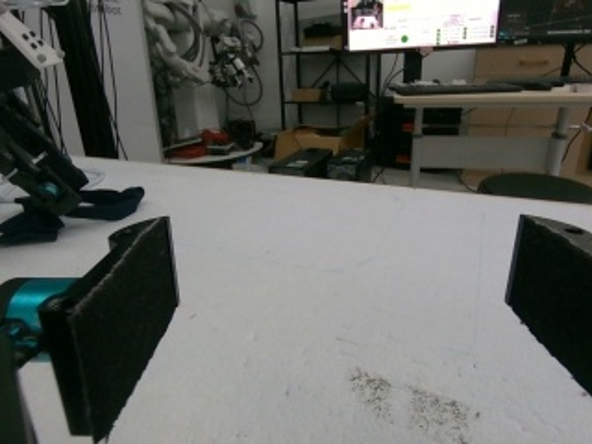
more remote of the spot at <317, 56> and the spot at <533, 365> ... the spot at <317, 56>
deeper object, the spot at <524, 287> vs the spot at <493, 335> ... the spot at <493, 335>
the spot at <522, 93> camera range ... 1364 mm
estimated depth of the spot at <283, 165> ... 1711 mm
